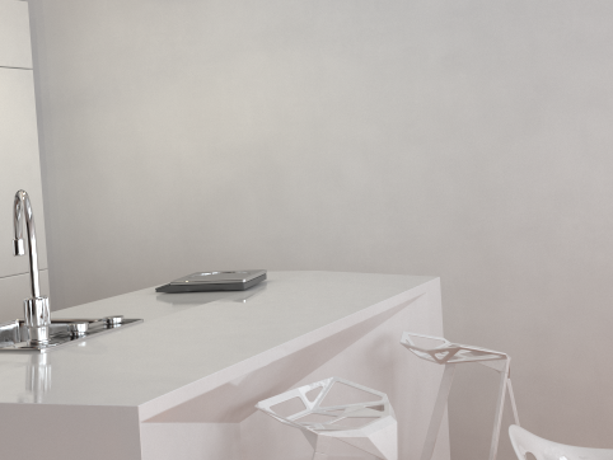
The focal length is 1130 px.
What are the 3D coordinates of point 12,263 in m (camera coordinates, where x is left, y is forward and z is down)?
(1.29, 4.89, 0.15)

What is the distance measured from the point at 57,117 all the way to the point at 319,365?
259cm

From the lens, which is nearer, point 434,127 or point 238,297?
point 238,297

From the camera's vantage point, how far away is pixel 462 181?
4.62 m

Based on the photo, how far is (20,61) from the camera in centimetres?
500

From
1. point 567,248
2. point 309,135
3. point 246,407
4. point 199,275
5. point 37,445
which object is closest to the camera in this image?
point 37,445

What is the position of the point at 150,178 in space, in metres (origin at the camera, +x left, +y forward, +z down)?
(0.72, 5.18, -0.24)

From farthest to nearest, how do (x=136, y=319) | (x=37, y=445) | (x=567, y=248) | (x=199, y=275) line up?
(x=567, y=248), (x=199, y=275), (x=136, y=319), (x=37, y=445)

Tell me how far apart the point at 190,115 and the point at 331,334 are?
216cm

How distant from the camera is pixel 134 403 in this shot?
223cm

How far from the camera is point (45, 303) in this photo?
2828 mm

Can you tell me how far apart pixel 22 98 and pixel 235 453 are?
269cm

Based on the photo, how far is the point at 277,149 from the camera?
492cm

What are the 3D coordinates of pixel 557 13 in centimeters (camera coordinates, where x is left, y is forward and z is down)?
(-97, 441, -84)

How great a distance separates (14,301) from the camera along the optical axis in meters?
4.90

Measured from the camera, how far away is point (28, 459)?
2.24 metres

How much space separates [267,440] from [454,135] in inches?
78.7

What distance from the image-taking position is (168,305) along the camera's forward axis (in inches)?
139

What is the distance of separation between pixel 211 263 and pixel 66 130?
3.23ft

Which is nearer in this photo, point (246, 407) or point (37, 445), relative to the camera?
point (37, 445)

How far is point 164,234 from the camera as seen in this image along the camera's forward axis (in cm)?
518

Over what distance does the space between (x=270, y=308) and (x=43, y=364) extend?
972 mm

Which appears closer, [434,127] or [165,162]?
[434,127]
